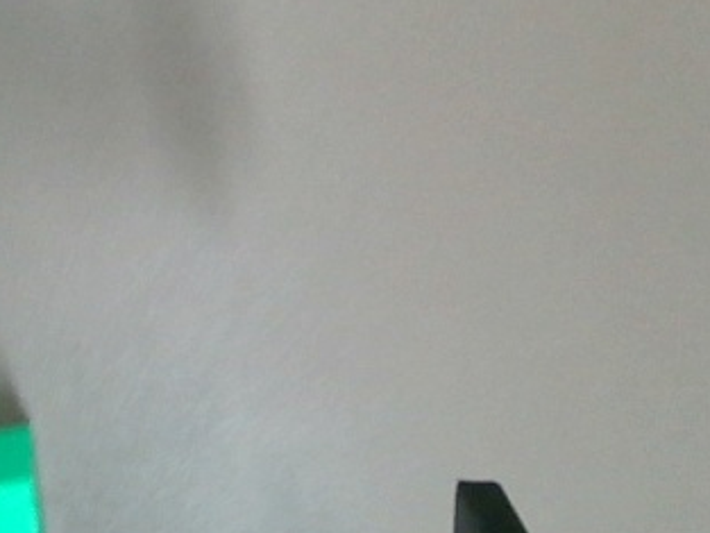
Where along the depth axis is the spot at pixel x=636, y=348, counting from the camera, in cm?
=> 31.2cm
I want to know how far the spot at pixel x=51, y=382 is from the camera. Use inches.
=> 9.9in
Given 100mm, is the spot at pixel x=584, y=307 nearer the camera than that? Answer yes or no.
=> No
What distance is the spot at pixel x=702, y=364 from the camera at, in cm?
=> 32.1cm
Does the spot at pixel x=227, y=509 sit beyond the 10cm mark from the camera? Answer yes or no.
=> Yes
